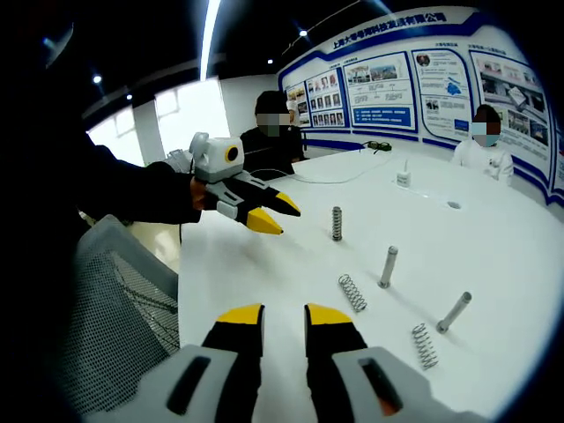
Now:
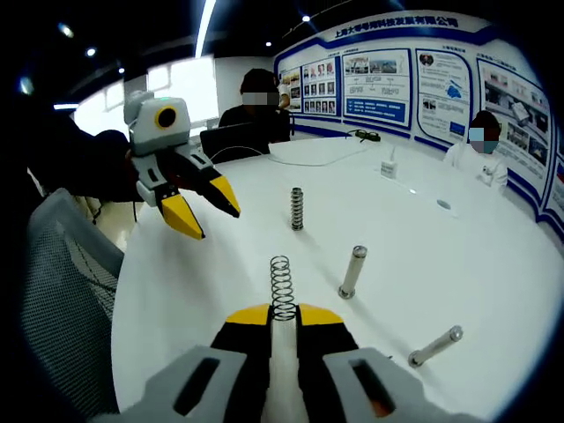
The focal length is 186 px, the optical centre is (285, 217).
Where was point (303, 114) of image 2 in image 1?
[313, 128]
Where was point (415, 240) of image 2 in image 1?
[432, 238]
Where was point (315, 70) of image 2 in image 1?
[319, 83]
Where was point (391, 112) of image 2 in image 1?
[397, 117]
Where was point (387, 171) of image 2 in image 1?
[402, 181]
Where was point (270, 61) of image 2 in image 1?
[273, 78]
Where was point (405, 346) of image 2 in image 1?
[433, 319]
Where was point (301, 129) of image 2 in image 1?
[313, 143]
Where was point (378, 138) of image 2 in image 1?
[389, 148]
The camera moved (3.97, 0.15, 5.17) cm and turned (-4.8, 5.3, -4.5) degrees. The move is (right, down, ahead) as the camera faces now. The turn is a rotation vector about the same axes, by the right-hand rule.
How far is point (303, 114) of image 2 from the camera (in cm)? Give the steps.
Same point in image 1: (313, 128)
Lens distortion: too large to triangulate
Depth by eye ~ 331.0 cm
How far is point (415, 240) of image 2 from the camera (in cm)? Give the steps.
Same point in image 1: (432, 238)
Lens distortion: too large to triangulate
Depth by eye ~ 21.7 cm
